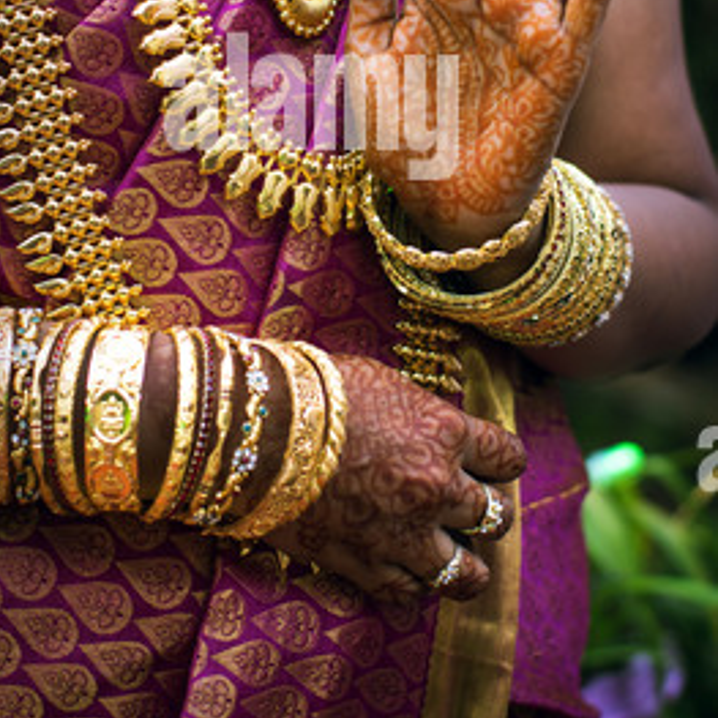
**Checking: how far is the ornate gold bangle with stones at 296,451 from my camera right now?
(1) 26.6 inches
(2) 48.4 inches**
1

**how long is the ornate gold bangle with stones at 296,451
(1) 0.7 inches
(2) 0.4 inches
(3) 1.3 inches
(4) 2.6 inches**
4

